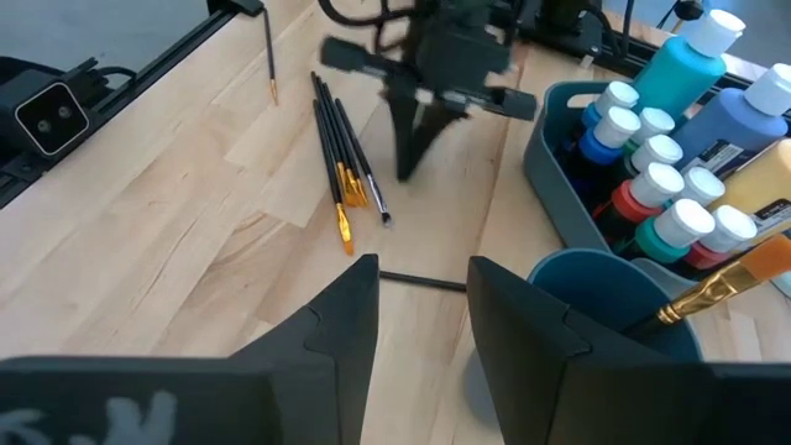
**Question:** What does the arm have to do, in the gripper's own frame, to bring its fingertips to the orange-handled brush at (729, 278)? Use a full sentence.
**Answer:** Move 13.0 cm to the right, 2.3 cm down and 5.1 cm forward.

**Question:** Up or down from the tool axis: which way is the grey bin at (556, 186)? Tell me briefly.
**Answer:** Move down.

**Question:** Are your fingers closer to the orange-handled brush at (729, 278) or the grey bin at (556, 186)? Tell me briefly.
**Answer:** Go with the orange-handled brush.

